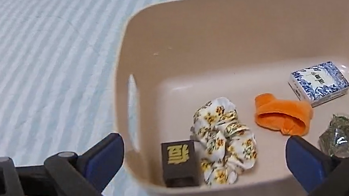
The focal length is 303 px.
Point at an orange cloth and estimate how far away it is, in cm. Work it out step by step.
Location: (282, 115)
Opposite edges: (255, 109), (310, 122)
Size in the image = √((310 - 255)² + (122 - 109)²) = 57 px
Real size ≈ 6.2 cm
Depth = focal length × real size / size in the image = 303 × 6.2 / 57 = 33.0 cm
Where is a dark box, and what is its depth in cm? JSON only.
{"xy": [179, 162], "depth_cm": 26.9}
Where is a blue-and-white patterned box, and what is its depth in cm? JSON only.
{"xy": [319, 81], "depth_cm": 34.3}
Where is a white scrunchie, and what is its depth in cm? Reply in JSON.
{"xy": [226, 142], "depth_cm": 28.5}
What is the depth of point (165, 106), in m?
0.349
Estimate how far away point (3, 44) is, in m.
0.411
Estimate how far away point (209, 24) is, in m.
0.328
